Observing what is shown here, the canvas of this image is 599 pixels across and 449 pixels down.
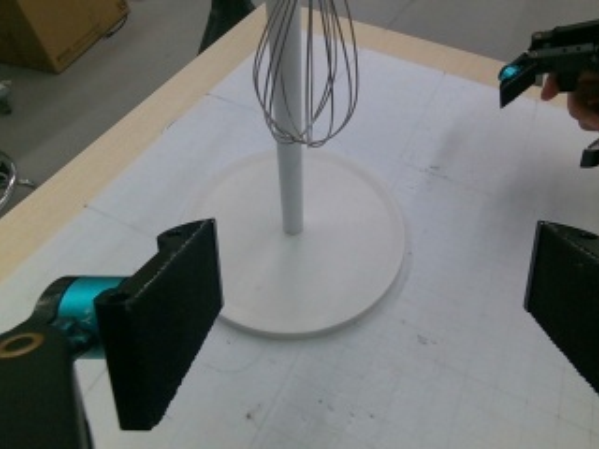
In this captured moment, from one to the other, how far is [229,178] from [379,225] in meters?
0.156

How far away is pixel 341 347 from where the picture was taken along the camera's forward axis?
323 millimetres

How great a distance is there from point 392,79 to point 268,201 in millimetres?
267

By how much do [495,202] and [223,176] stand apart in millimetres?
281

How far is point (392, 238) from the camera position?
1.220ft

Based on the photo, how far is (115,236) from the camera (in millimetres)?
389

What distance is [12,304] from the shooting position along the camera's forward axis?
0.350 m

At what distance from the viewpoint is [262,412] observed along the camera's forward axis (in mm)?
295

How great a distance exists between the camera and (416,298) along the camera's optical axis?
34.6 centimetres

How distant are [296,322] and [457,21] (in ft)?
6.335

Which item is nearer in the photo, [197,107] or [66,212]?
[66,212]

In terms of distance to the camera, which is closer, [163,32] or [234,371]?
[234,371]

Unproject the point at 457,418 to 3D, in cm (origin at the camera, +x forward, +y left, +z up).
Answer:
(28.8, -11.6, -14.3)

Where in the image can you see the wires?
[306, 70]

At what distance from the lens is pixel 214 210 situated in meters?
0.392

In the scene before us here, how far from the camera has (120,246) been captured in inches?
15.11

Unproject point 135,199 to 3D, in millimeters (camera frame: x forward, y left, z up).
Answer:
(417, 161, 25)

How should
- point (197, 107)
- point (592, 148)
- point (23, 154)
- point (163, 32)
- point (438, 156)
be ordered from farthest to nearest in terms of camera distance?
point (163, 32)
point (23, 154)
point (197, 107)
point (438, 156)
point (592, 148)
